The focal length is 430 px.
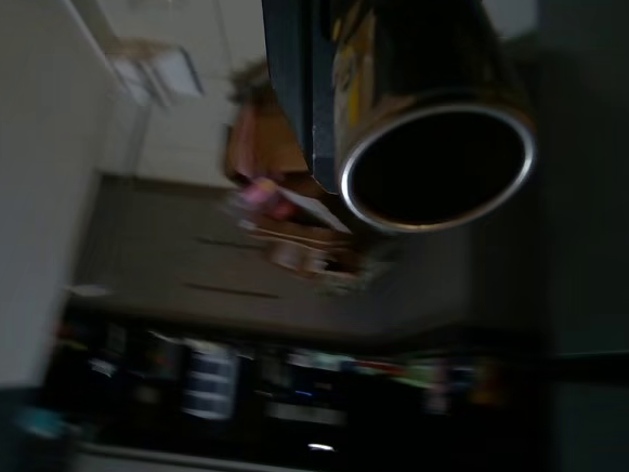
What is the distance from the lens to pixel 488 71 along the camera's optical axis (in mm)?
78

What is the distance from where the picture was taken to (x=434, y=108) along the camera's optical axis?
0.256ft

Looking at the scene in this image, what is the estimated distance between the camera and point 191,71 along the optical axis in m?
1.265

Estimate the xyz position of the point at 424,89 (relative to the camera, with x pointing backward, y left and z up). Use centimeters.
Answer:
(-7.8, -2.0, 2.7)

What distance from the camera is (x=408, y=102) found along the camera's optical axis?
78mm

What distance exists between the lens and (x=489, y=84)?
0.249 ft

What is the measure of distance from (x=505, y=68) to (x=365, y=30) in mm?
30

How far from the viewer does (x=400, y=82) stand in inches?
3.16

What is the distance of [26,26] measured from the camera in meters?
0.859

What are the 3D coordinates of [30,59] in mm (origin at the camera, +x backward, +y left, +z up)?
(-878, 585, 365)

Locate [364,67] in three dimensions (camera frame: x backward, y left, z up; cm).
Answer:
(-8.7, -1.0, 3.4)

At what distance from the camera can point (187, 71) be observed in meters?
1.262

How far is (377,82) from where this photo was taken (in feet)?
0.273
